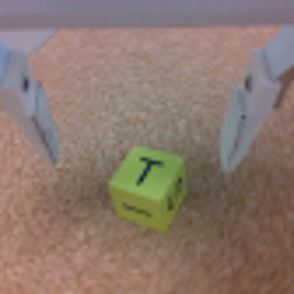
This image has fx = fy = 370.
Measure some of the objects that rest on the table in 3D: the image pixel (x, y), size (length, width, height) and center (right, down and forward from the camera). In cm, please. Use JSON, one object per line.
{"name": "yellow-green letter cube", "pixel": [148, 187], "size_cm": [3.6, 3.5, 3.4], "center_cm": [0.2, 2.7, 23.0]}

